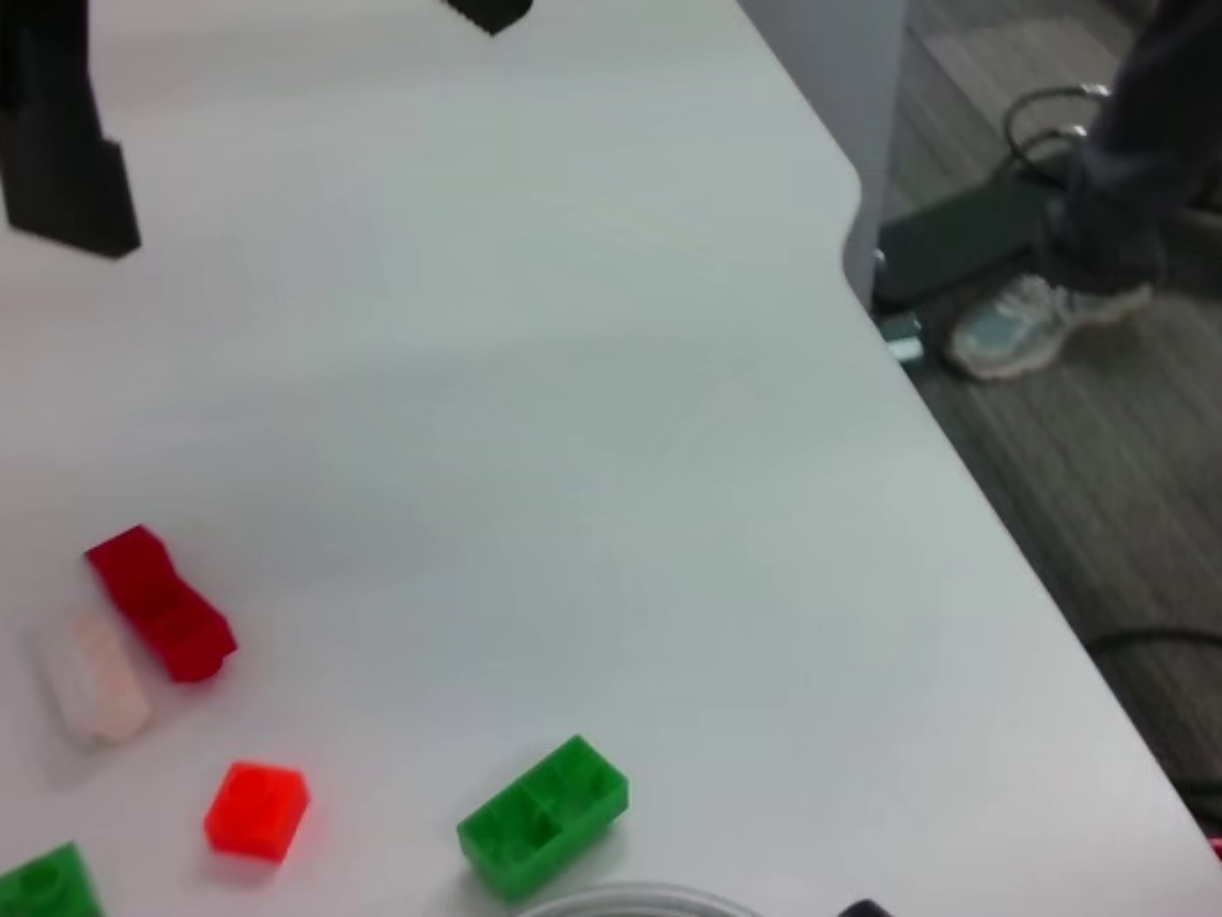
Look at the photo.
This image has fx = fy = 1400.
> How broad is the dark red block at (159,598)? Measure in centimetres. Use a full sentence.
A grasp on the dark red block at (159,598) requires a jaw opening of about 1.6 centimetres.
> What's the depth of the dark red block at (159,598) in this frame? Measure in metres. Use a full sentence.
The dark red block at (159,598) lies at roughly 0.331 metres from the camera.
